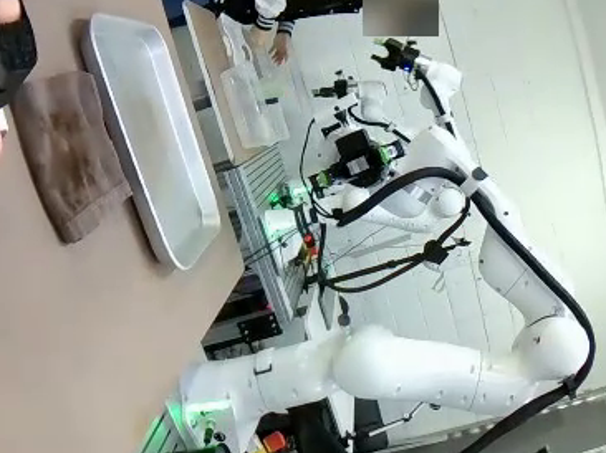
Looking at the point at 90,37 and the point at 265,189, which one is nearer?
the point at 90,37

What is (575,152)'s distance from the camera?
3.552 metres

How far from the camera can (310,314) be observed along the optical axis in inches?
92.62

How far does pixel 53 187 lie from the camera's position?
0.537m

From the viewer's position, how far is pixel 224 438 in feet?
3.347

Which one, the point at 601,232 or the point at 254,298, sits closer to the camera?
the point at 254,298

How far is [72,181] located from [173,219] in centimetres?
28.6

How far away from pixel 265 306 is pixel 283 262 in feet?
0.663

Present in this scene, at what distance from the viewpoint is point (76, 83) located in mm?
624

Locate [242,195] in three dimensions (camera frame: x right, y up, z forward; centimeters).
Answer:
(-21.0, 10.8, 208.6)

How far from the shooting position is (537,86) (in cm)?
348.6

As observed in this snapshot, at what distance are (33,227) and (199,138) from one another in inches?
24.67

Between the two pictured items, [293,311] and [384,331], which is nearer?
[384,331]

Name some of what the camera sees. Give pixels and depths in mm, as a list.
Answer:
- cloth [73, 154]: 593 mm

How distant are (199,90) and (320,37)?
5.747 ft

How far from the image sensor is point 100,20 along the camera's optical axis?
71.7cm

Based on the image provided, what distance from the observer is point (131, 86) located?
82.9 cm

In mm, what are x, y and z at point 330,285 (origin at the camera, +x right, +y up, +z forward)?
(123, -263, 2694)
